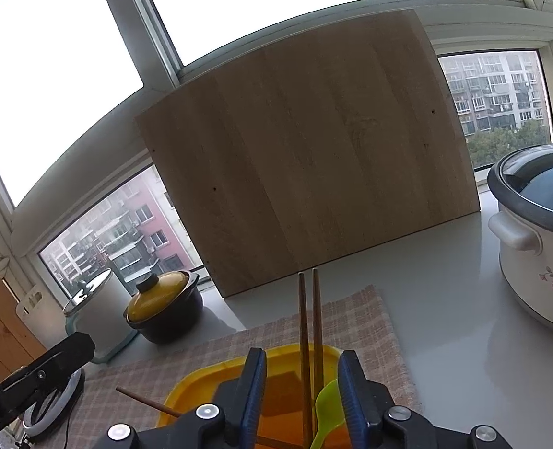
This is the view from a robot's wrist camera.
Query: Depth-wise, which is further back, pixel [543, 236] or pixel [403, 320]?
Result: pixel [403, 320]
Query: Depth-wise, which is further back, pixel [451, 219] or pixel [511, 169]?
Result: pixel [451, 219]
Query: Depth-wise, which is further back, pixel [67, 311] or pixel [506, 191]?
Result: pixel [67, 311]
